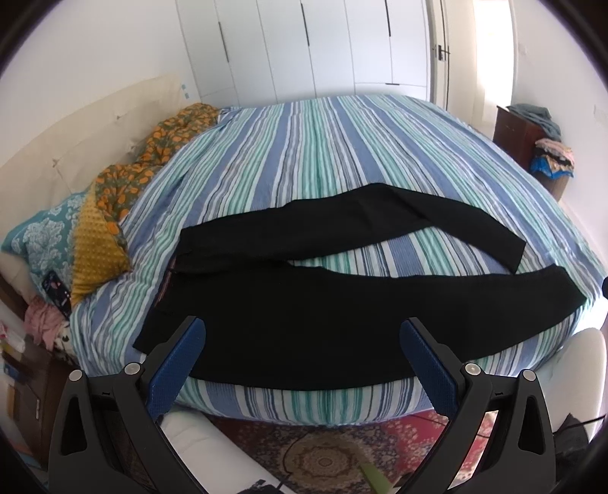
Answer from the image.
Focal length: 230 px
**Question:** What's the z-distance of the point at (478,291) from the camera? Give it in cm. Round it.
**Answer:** The distance between the camera and the point at (478,291) comes out to 30 centimeters.

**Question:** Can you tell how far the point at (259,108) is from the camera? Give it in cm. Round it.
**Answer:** Along the camera's viewing axis, the point at (259,108) is 137 centimeters out.

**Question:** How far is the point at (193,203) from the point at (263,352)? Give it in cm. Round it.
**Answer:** In the real scene, the point at (193,203) and the point at (263,352) are separated by 50 centimeters, point to point.

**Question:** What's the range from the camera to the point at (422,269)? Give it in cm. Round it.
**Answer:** In camera coordinates, the point at (422,269) has a depth of 37 centimeters.

